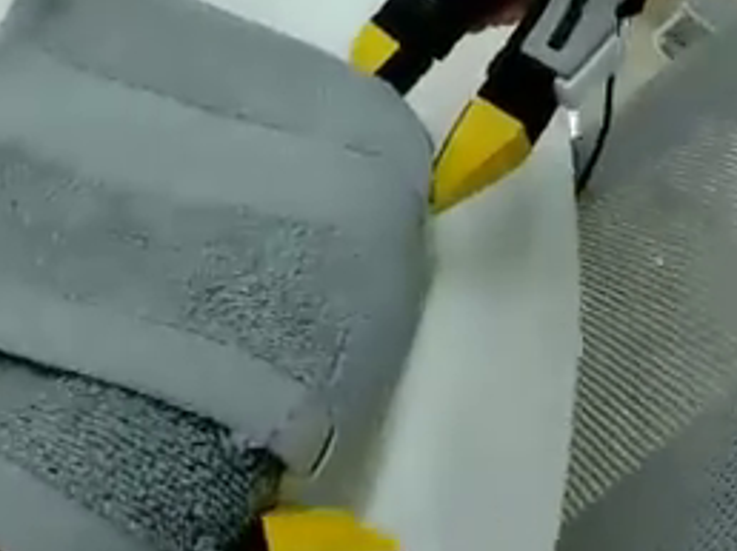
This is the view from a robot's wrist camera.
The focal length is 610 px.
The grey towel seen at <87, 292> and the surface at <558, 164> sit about 0.289 m from each other.
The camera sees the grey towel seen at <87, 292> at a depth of 0.127 m.
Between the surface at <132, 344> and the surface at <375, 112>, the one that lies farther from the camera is the surface at <375, 112>.
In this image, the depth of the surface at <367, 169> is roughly 0.193 m.
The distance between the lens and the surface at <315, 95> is 0.204 m.
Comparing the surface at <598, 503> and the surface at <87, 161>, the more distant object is the surface at <598, 503>.
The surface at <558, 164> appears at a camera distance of 0.343 m.
